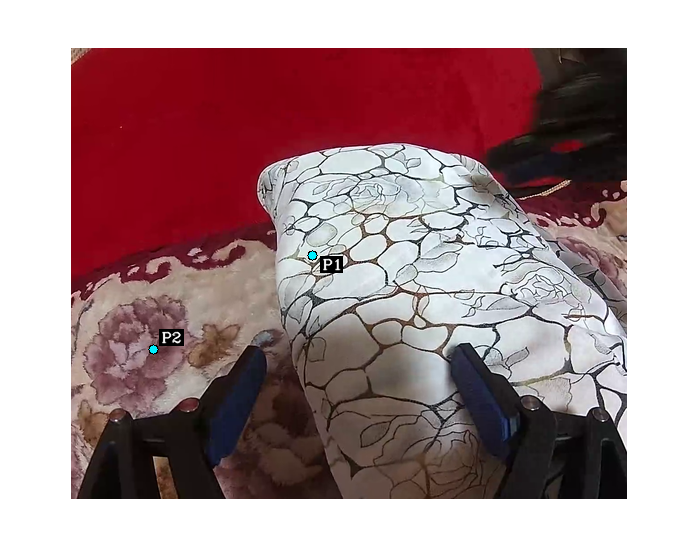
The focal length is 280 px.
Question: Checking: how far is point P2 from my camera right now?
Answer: About 0.206 m.

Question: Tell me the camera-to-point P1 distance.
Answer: About 0.170 m.

